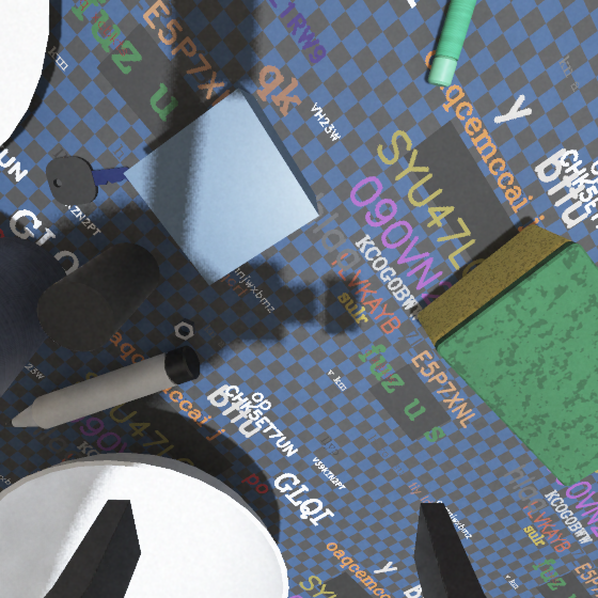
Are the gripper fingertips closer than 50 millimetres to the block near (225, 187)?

Nope.

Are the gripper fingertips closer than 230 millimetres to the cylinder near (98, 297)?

Yep.

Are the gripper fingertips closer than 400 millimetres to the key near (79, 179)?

Yep.

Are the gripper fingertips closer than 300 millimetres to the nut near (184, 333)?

Yep.

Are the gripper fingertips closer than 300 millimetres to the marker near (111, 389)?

Yep.

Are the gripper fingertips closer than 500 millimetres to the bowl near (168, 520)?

Yep.

